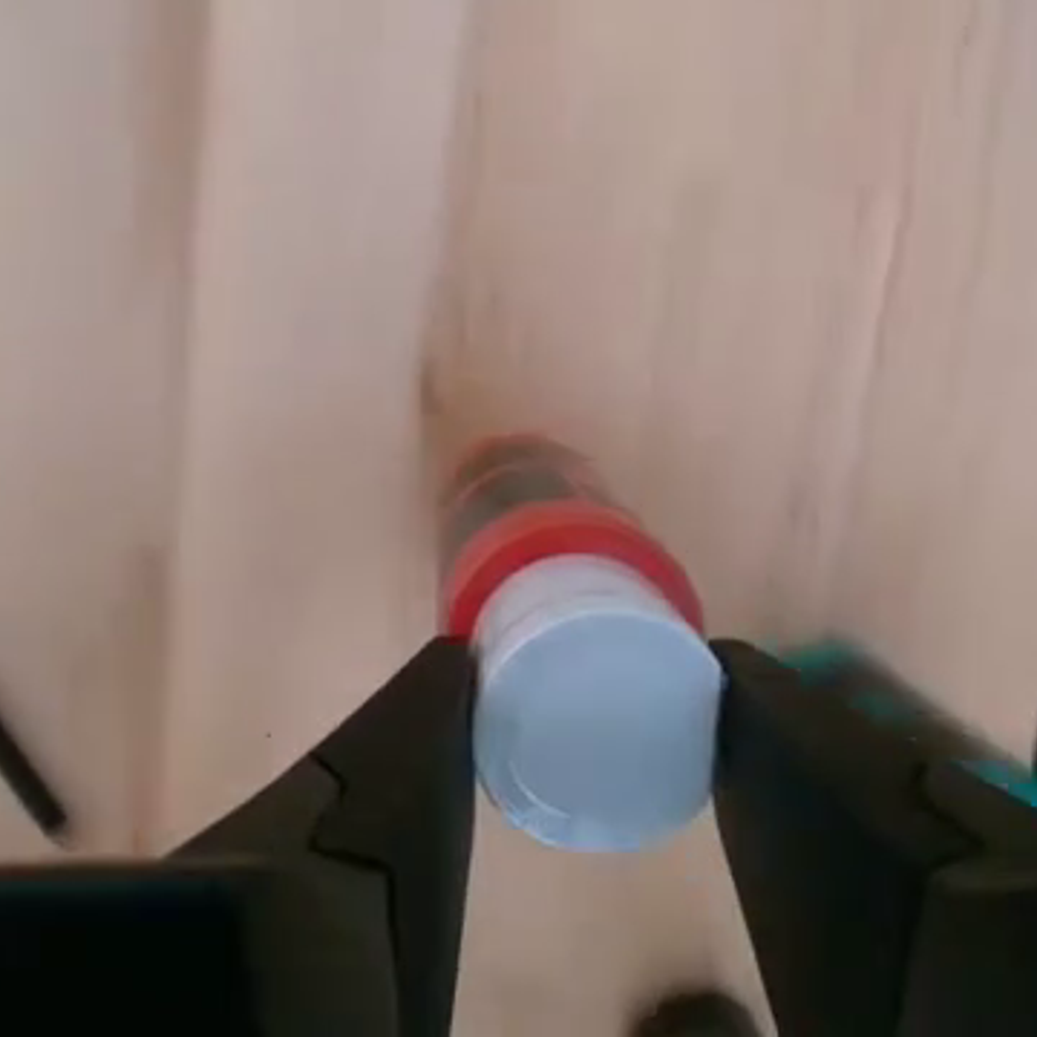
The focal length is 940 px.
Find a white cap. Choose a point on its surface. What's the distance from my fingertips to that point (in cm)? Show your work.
Where the fingertips would meet: pixel (595, 690), depth ≈ 11.0 cm
White cap: pixel (600, 681), depth ≈ 9.2 cm
Ahead = object depth - fingertip depth = 9.2 - 11.0 = -1.8 cm
Right of the fingertips ≈ -0.1 cm
Down from the fingertips ≈ -0.4 cm
Straight-line distance = √(ahead² + right² + down²) = √((-1.8)² + (-0.1)² + (-0.4)²) = 1.8 cm
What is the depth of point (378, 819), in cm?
6.5
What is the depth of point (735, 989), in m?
0.227
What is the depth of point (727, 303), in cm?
19.4
